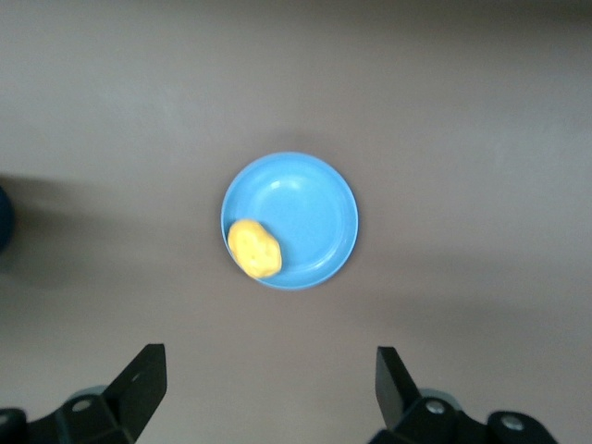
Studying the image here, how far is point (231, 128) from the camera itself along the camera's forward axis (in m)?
0.53

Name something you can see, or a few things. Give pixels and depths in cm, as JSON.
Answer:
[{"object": "plate", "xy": [311, 199], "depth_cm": 52.9}]

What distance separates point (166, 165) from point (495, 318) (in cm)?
55.6

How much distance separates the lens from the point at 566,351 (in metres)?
0.55

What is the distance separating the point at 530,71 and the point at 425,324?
39.3cm

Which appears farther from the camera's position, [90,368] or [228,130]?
[90,368]

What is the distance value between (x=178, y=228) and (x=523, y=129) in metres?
0.53

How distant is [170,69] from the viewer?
1.705 feet

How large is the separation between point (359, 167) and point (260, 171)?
0.14 m

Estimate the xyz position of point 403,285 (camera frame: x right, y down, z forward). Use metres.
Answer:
(0.162, 0.095, 0.548)

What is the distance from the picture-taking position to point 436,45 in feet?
1.62

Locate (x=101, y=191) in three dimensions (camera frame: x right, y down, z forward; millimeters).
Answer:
(-307, -49, 554)

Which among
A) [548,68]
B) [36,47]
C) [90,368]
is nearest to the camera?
[548,68]

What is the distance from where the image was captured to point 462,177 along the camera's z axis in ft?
1.70

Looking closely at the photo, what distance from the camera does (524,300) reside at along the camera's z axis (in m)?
0.54

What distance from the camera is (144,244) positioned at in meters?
0.56

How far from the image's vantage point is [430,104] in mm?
507

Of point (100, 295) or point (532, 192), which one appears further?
point (100, 295)
